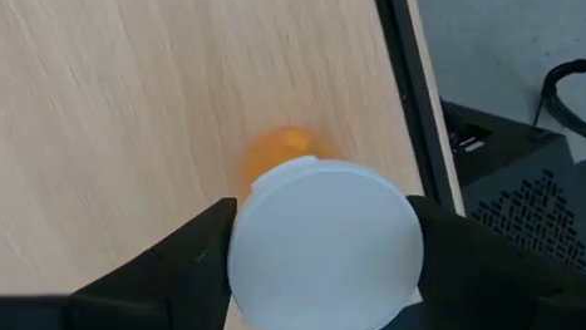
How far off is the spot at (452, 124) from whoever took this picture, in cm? 71.6 centimeters
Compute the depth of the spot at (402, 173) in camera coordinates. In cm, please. 15.9 centimeters
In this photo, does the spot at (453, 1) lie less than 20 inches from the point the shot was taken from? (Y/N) N
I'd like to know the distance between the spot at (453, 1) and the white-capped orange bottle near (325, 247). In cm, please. 108.6 centimeters
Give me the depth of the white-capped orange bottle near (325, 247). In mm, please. 90 millimeters
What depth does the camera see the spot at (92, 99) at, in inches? 5.5 inches
